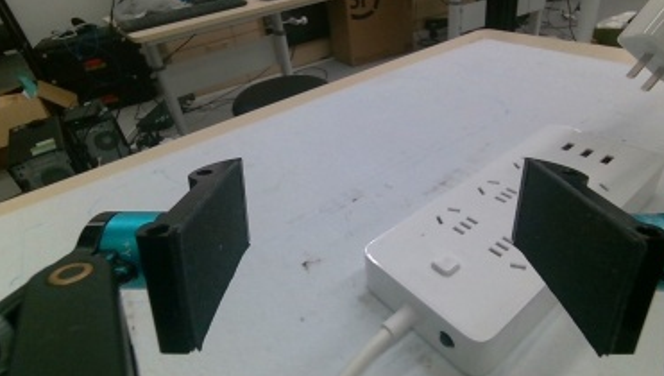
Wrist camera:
Operator: From where the camera is, is point (426, 38) the more distant one compared to point (99, 67)? Answer yes or no.
Robot: Yes.
Operator: Estimate how far from the lens point (127, 90) is. Give it in centimeters. Tell me briefly.
Robot: 253 cm, roughly.
Operator: Depth estimate for point (426, 25), please. Give it in centimeters. Answer in a sentence.
Robot: Point (426, 25) sits about 299 cm away.
Operator: What's the depth to point (208, 117) in centimeters? Answer in a sentence.
Robot: That's 217 cm.
Operator: Is distance camera to point (346, 59) smaller than 190 cm? Answer yes or no.
Robot: No.
Operator: What's the z-distance of point (183, 131) from the camera in centimeters? Answer in a sentence.
Robot: I'd say 183 cm.
